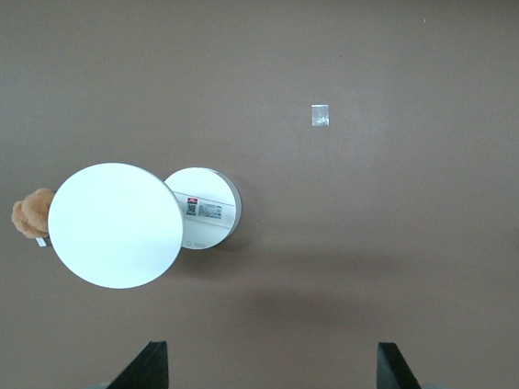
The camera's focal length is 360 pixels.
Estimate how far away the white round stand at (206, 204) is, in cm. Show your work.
Actual size ≈ 11.1 cm
Edges: (196, 167), (217, 243)
Size in pixels = √((217 − 196)² + (243 − 167)²) = 79 px
Distance = focal length × actual size ÷ size in pixels = 360 × 11.1 ÷ 79 = 50.6 cm
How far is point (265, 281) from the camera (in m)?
0.547
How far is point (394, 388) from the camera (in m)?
0.122
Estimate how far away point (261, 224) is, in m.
0.538
